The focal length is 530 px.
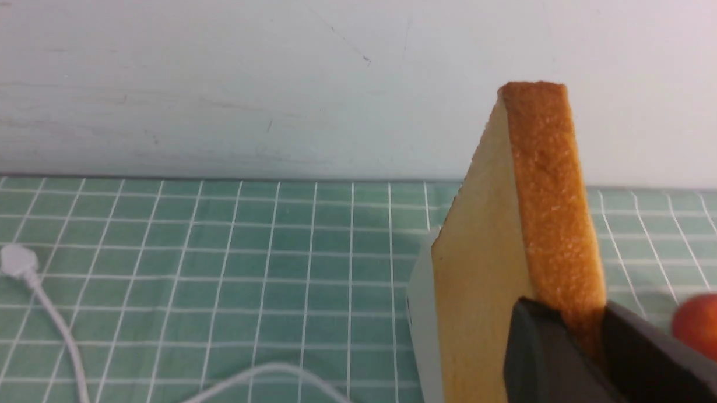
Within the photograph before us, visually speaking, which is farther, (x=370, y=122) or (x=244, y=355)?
(x=370, y=122)

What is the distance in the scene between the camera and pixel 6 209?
623 millimetres

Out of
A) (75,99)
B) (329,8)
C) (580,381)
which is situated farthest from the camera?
(75,99)

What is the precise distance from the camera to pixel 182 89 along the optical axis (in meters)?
0.581

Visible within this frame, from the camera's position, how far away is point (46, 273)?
574mm

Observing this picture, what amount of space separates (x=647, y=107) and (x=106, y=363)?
2.138 ft

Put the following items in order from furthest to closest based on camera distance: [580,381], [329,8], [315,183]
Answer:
[315,183] → [329,8] → [580,381]

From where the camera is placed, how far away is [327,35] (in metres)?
0.527

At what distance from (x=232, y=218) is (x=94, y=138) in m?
0.190

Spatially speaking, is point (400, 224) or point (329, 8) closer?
point (329, 8)

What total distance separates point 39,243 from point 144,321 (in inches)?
6.53

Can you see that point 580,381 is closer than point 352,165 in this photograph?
Yes

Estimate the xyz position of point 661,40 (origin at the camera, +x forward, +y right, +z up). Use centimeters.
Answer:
(53.2, 30.4, 16.2)

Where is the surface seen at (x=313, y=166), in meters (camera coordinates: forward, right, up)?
(0.685, -0.059, 0.046)

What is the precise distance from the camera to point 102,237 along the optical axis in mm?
607

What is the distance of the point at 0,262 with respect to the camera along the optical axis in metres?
0.573

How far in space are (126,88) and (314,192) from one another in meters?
0.245

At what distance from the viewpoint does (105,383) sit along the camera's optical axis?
0.508 meters

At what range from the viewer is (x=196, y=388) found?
50.9 centimetres

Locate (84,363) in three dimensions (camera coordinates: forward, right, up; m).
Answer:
(0.519, -0.268, -0.159)

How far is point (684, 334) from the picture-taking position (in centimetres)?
54.0

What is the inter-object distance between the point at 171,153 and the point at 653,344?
0.640m

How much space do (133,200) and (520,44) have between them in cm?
47.8
